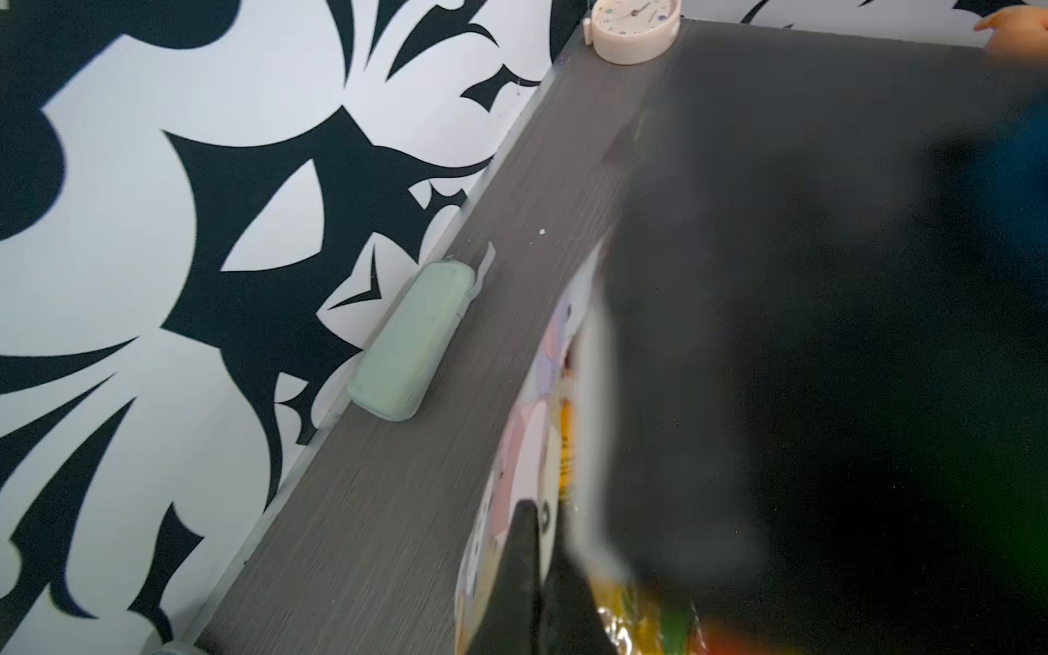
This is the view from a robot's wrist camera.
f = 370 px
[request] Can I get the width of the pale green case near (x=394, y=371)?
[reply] approx. 7 cm
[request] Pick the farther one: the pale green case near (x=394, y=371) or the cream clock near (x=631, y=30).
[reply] the cream clock
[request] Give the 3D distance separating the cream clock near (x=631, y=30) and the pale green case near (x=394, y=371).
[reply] approx. 52 cm
